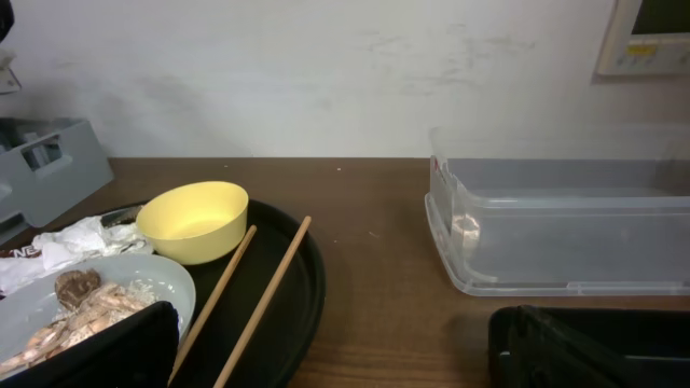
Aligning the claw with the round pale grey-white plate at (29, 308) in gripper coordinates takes 29 cm to the left and 16 cm down.
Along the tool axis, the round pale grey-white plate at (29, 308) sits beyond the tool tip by 17 cm.
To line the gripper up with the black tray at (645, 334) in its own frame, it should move 22 cm to the right and 13 cm down.
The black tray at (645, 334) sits 28 cm from the gripper's fingertips.
